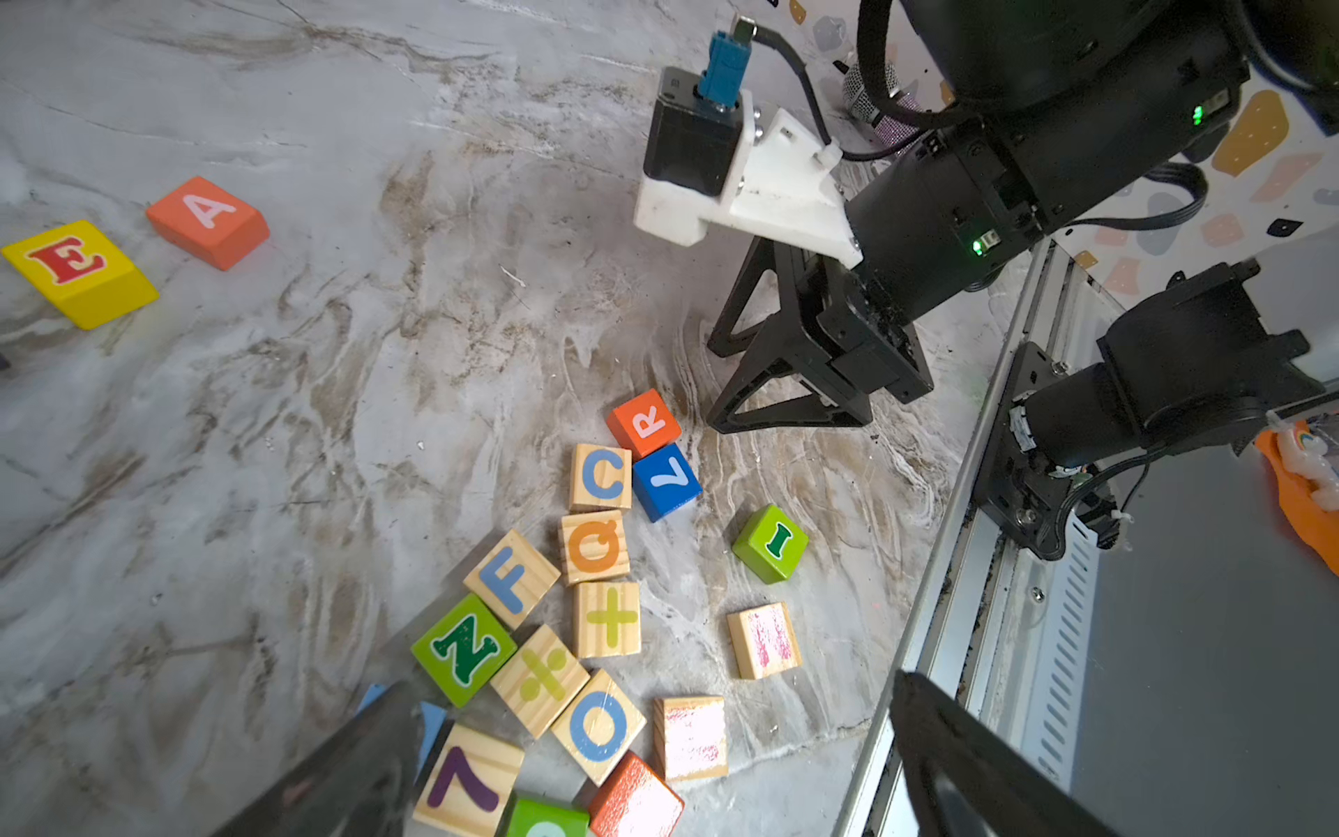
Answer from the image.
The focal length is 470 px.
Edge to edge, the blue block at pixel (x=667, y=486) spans 3 centimeters.
